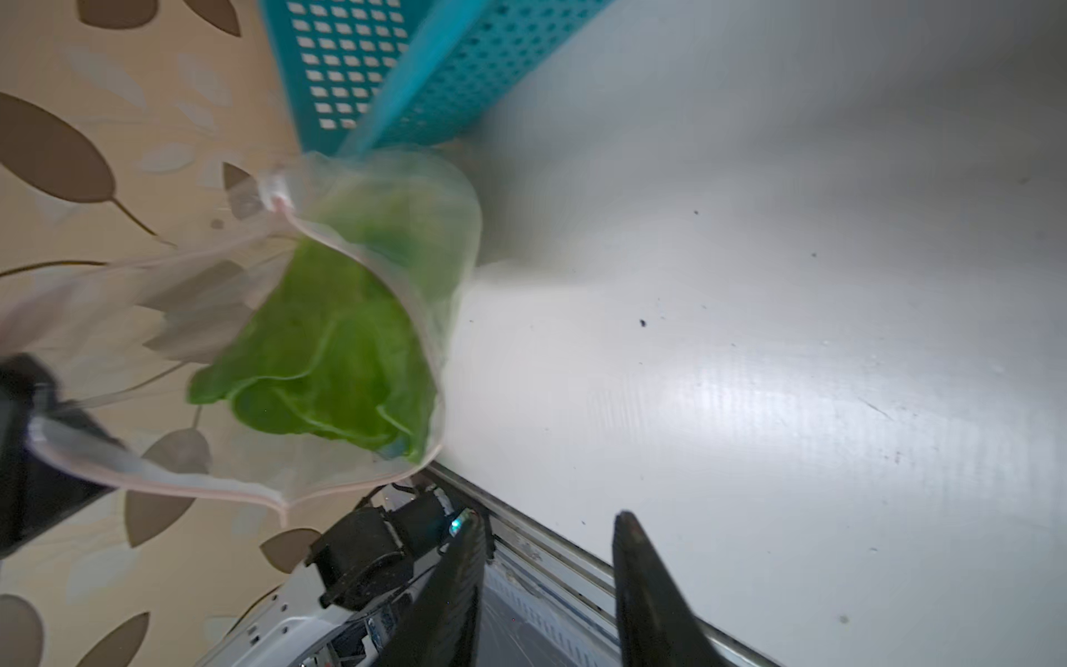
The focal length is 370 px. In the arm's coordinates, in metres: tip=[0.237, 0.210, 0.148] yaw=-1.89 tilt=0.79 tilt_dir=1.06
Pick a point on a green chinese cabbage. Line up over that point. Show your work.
Green chinese cabbage: at (329, 357)
Going straight down, the gripper lands at: (740, 369)
Gap right in the image ≈ -0.112 m
Gap up in the image ≈ 0.017 m
Image right, in the arm's axes = (cos(yaw), sin(yaw)) = (cos(-1.89), sin(-1.89)) = (-0.314, -0.949)
Image up, in the arm's axes = (-sin(yaw), cos(yaw)) = (0.949, -0.314)
Move = gap right · image right + gap up · image up = -0.112 · (-0.314, -0.949) + 0.017 · (0.949, -0.314) = (0.051, 0.101) m
Goal = tip + move = (0.237, 0.210) + (0.051, 0.101) = (0.288, 0.311) m
Length of the move = √(0.051² + 0.101²) = 0.113 m
Lined up to begin with (within 0.02 m)? 0.113 ≥ 0.02, so no
